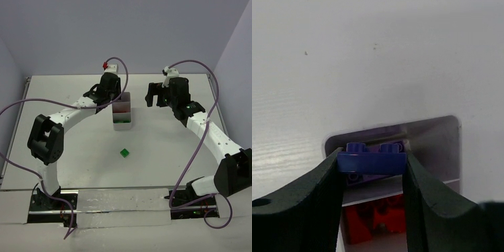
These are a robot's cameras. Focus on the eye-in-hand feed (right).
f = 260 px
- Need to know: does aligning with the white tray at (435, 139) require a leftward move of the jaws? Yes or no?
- No.
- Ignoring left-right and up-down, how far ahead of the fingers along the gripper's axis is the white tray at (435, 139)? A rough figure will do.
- 5cm.
